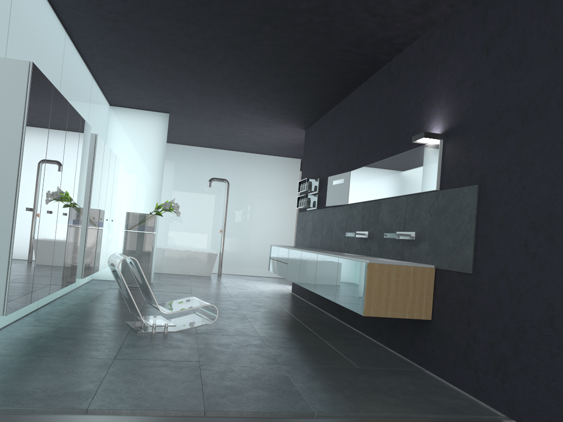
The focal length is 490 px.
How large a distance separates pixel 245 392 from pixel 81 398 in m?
1.20

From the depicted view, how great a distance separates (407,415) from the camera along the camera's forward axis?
3.63m

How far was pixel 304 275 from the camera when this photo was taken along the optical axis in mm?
7284

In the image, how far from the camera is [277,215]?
15154mm

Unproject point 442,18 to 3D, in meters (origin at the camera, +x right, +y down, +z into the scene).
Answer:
(1.77, -2.22, 5.35)

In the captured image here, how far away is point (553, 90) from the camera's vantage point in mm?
3587

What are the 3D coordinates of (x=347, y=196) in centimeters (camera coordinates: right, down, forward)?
(106, -40, 783)

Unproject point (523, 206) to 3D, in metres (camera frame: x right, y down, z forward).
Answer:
(1.88, -0.11, 3.79)

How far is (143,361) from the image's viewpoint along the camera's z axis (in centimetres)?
445

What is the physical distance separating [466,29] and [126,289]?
458 centimetres

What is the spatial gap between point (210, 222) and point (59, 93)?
9701mm

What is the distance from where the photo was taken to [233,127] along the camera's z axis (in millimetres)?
11737

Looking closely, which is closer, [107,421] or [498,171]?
[107,421]

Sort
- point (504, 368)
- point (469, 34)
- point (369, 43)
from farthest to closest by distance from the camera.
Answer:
1. point (369, 43)
2. point (469, 34)
3. point (504, 368)

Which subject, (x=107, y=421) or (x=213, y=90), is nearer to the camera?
(x=107, y=421)

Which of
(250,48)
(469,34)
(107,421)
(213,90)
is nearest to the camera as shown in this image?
(107,421)

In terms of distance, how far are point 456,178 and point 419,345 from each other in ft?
5.92

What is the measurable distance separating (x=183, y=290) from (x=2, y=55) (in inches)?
239

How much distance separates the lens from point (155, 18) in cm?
599

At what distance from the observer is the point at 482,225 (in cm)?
429

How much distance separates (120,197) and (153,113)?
6.50 ft

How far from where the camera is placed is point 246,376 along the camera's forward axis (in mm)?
4258

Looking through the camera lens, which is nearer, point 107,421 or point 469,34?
point 107,421
